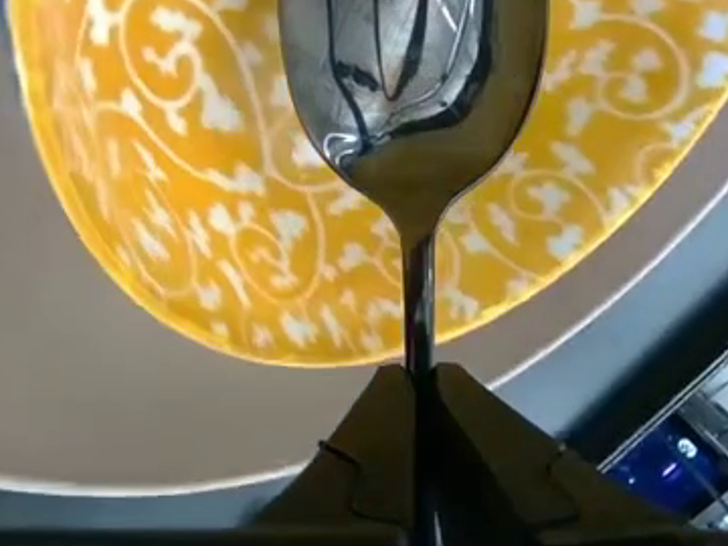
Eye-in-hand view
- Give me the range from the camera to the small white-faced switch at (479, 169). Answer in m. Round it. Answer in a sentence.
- I can't spot any small white-faced switch.
- distance from the surface at (640, 223) to the surface at (502, 456), in m? Round it. Answer in a sentence.
- The distance is about 0.12 m.
- For this image, is the camera closer to the surface at (625, 193) or not, when compared with the surface at (429, 403)?
- No
- Where in the image do you see a metal spoon, and how far from the camera (in m)?
- (411, 35), 0.09 m
